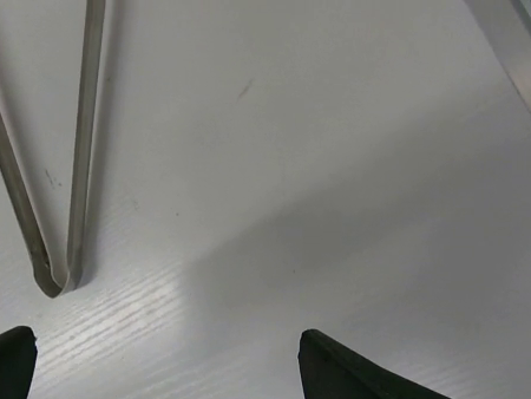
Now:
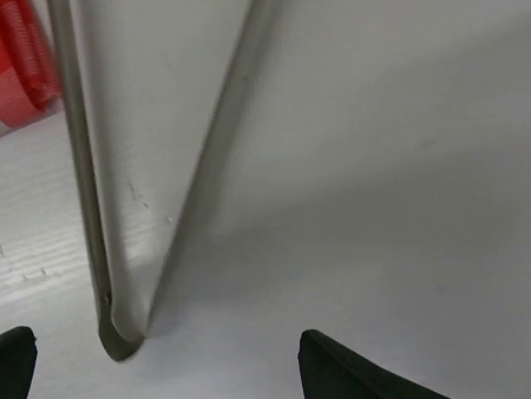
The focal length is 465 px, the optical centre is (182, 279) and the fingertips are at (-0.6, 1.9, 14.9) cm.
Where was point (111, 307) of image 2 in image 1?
[50, 267]
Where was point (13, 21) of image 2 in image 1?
out of view
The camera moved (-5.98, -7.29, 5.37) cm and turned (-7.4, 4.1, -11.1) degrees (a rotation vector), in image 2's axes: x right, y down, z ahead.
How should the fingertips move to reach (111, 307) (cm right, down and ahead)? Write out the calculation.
In image 1: (50, 267)
Lens distortion: small
Without the rotation = (50, 267) rotated by (7.4, -4.1, 11.1) degrees = (22, 176)
Parallax in y = 176 - 307 = -131 px
Pixels from centre = 176 - 279 = -103 px
Depth = (focal length * move down - pixels from centre * move ahead) / parallax = (465 * (-7.29) - (-103) * 5.37) / (-131) = (-3389.85 - (-553.11)) / (-131) = -2836.74 / (-131) = 21.7 cm
Right of the camera = (x - centre x) * depth / focal length = (111 - 182) * 21.7 / 465 = -3.3 cm
Down from the camera = (y - centre y) * depth / focal length = (307 - 279) * 21.7 / 465 = 1.3 cm
From the fingertips = (right, down, depth) - fingertips = (-3.3, 1.3, 21.7) - (-0.6, 1.9, 14.9) = (-2.7, -0.6, 6.8) cm
Would the fingertips close on that exact spot? no
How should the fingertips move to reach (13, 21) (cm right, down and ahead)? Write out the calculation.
In image 1: out of view, so can't triangulate
Estimated depth ~ 18.8 cm
Right of the camera ~ -6.9 cm
Down from the camera ~ -10.6 cm
From the fingertips = (right, down, depth) - fingertips = (-6.9, -10.6, 18.8) - (-0.6, 1.9, 14.9) = (-6.3, -12.5, 3.9) cm
Would the fingertips close on that exact spot? no
